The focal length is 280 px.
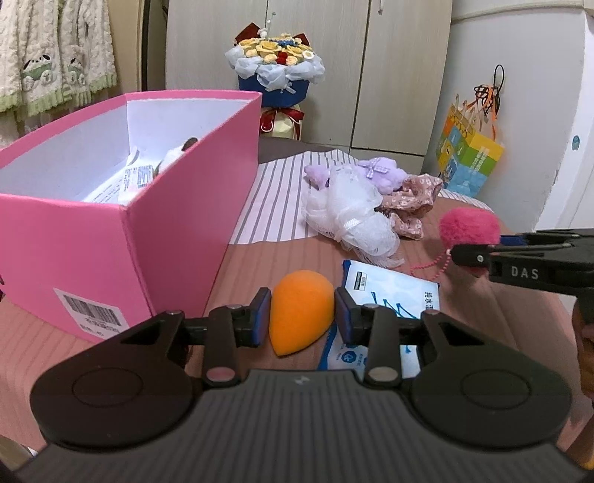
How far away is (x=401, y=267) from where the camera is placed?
0.24 metres

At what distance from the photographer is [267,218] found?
27.9cm

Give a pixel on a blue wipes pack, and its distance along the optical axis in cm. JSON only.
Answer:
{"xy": [389, 293], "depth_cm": 17.7}

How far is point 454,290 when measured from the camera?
0.22 metres

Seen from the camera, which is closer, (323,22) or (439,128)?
(323,22)

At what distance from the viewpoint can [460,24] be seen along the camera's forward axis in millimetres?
740

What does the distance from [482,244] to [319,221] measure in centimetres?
14.0

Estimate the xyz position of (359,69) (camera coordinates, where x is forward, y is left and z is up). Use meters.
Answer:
(0.856, -0.213, 0.567)

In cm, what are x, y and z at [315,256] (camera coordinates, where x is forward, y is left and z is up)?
(23.8, -1.3, -2.4)

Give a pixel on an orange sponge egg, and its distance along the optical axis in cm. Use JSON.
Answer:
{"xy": [299, 310], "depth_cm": 13.5}

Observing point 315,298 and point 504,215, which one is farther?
point 504,215

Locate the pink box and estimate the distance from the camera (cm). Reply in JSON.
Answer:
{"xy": [156, 237], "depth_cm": 9.9}

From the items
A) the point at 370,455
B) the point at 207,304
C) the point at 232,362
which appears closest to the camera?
the point at 370,455

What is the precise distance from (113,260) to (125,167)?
0.33 meters

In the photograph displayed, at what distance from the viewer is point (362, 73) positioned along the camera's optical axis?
86.4cm

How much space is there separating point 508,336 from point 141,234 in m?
0.27

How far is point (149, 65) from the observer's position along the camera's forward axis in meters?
0.90

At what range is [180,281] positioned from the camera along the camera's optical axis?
129 millimetres

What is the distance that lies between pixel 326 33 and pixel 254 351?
0.97 metres

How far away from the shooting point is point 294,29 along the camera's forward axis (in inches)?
29.86
